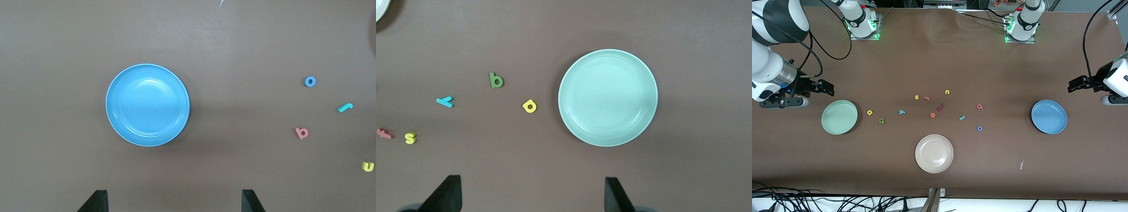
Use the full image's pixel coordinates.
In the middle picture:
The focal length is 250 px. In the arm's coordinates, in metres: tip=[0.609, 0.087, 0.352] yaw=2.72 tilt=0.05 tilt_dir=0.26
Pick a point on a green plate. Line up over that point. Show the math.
Green plate: pixel (608, 96)
Going straight down, the gripper lands at: (551, 96)
Gap right in the image ≈ 0.118 m
Gap up in the image ≈ -0.001 m
Image right, in the arm's axes = (cos(yaw), sin(yaw)) = (cos(2.72), sin(2.72)) = (-0.912, 0.409)
Image up, in the arm's axes = (-sin(yaw), cos(yaw)) = (-0.409, -0.912)
Move = gap right · image right + gap up · image up = 0.118 · (-0.912, 0.409) + (-0.001) · (-0.409, -0.912) = (-0.107, 0.049) m
Goal = tip + move = (0.609, 0.087) + (-0.107, 0.049) = (0.502, 0.136) m
Distance to move = √((-0.107)² + 0.049²) = 0.118 m
Lined up before moving (within 0.02 m)? 0.118 ≥ 0.02, so no
